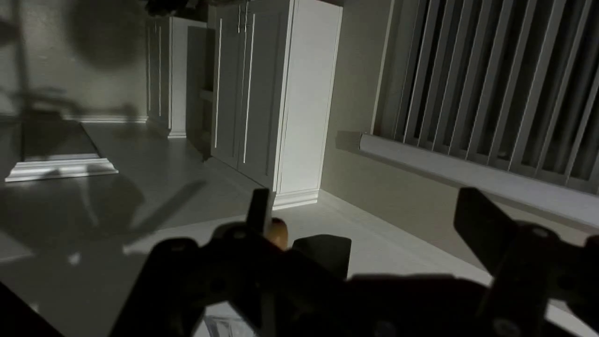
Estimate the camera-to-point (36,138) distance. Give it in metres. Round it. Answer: I'd say 2.3 m.
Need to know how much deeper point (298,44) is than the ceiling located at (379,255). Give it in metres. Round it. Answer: That's about 0.3 m.
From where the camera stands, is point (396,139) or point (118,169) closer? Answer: Point (396,139) is nearer.
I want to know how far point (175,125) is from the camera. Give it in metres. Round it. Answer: Around 3.2 m.
